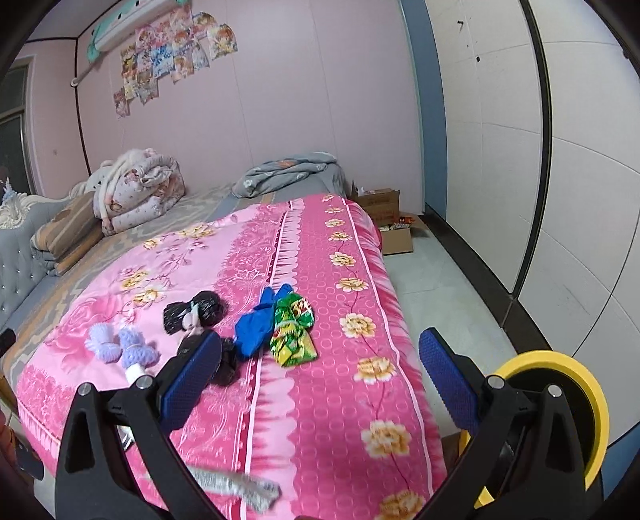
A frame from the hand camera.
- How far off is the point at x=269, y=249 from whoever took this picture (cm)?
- 55.5 cm
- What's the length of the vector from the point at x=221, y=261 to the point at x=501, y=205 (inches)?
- 40.8 in
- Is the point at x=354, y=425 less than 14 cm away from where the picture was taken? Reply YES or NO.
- NO
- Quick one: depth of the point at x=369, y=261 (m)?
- 0.501 m
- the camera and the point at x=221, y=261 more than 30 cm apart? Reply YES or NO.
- YES
